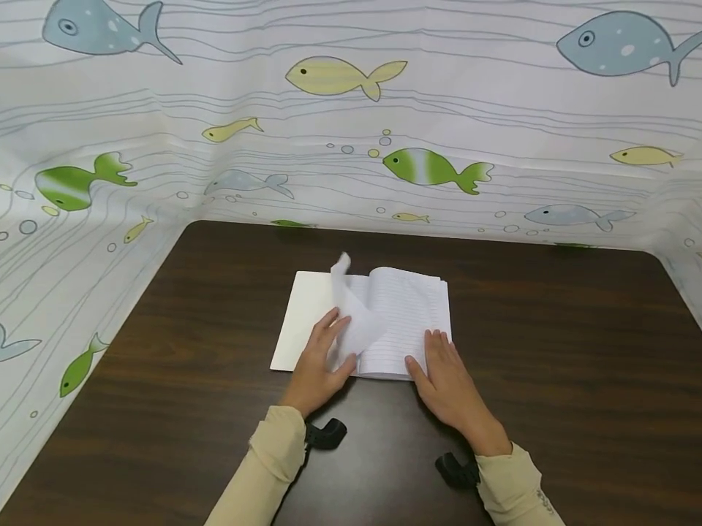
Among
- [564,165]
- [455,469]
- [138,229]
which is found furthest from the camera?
[138,229]

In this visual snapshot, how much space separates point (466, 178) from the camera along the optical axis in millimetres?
532

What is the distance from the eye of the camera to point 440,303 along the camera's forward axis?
23.89 inches

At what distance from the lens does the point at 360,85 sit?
0.436 meters

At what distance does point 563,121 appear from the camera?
42.9cm

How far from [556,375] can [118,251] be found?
74.1cm

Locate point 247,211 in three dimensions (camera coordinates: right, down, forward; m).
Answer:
(-0.218, -0.121, 0.724)

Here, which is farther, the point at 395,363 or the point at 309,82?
the point at 395,363

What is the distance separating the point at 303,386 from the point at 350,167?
1.276 feet

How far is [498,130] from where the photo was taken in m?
0.459

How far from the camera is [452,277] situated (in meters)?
0.735

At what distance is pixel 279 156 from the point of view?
1.857 feet

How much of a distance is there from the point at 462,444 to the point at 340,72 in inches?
22.10

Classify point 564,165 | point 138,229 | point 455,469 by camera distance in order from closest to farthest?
point 455,469, point 564,165, point 138,229

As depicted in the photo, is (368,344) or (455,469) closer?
(455,469)

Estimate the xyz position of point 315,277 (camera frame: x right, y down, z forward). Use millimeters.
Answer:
(-66, 31, 642)

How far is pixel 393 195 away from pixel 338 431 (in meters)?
0.425

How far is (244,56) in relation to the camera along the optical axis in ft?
1.290

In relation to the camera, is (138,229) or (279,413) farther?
(138,229)

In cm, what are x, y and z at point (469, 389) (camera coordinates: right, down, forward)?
(16.3, 19.3, 45.9)

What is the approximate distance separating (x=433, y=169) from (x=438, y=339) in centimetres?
30.7

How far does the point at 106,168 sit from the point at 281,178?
0.266 meters

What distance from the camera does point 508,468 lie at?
0.366 m
